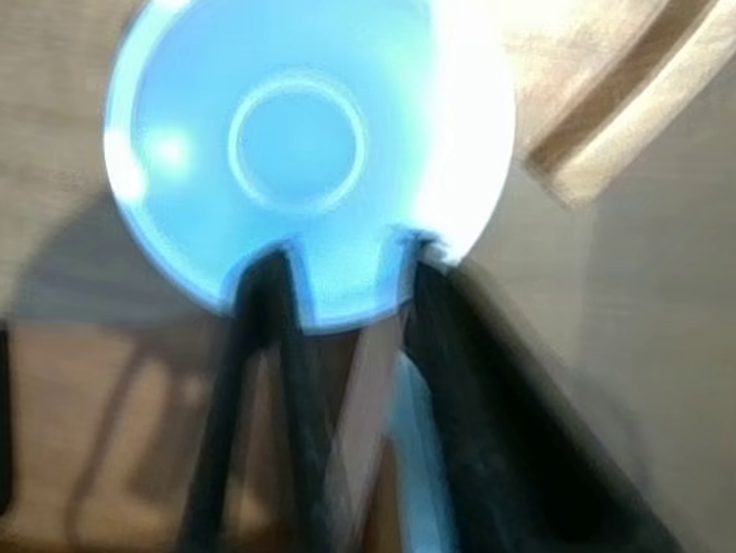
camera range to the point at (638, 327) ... 85.9 cm.
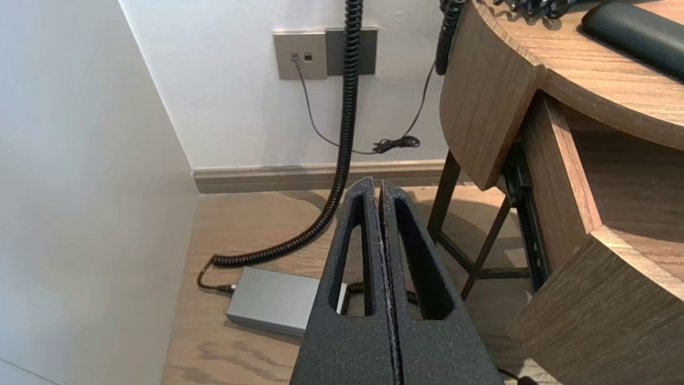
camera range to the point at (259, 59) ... 67.7 cm.
